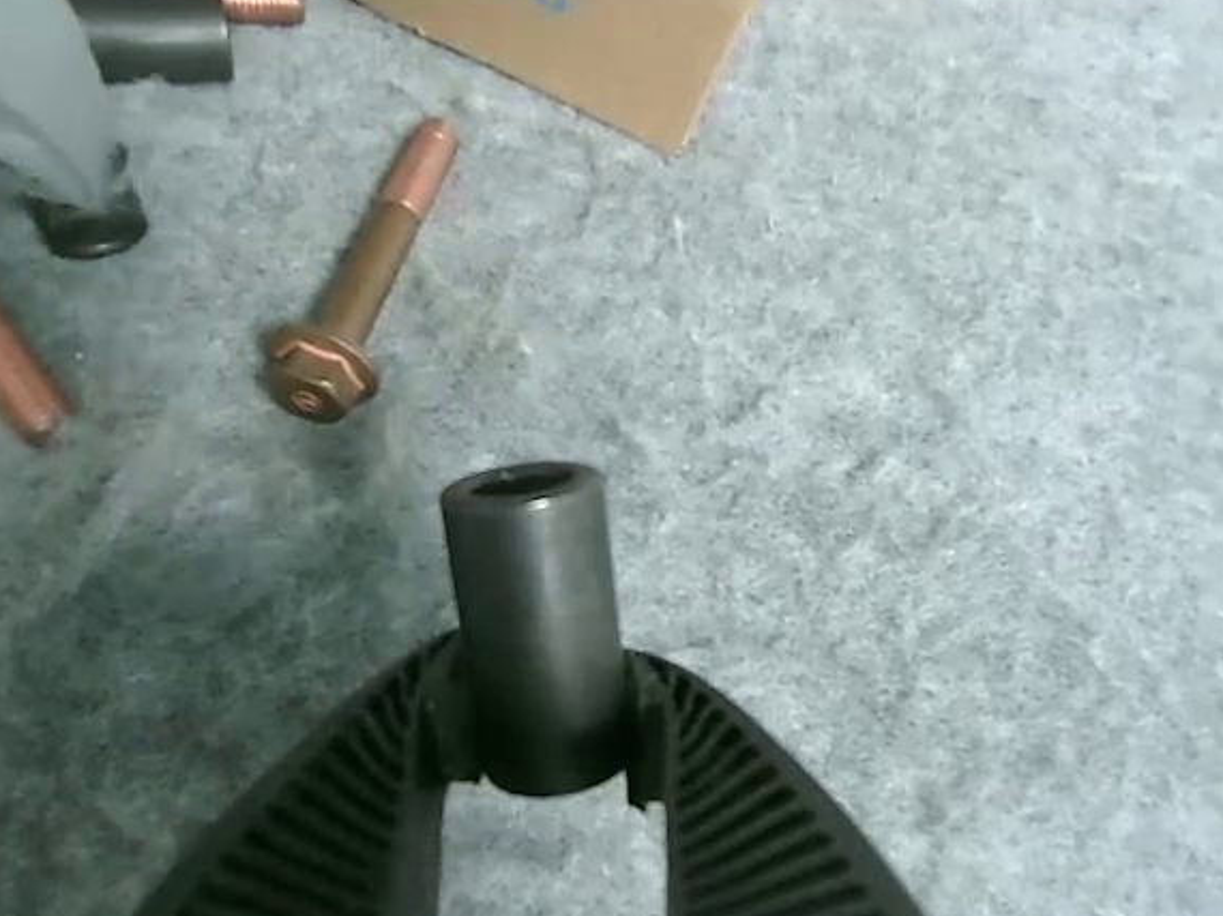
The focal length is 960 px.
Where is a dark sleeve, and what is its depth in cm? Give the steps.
Pixel: (528, 593)
Endpoints: (518, 464), (559, 794)
Size in the image = sqrt((559 - 518)**2 + (794 - 464)**2) = 333 px
True size ~ 4.0 cm
Depth = focal length * true size / size in the image = 960 * 4.0 / 333 = 11.5 cm
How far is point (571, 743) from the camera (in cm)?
11.5
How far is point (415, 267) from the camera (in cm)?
19.6
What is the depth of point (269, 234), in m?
0.19
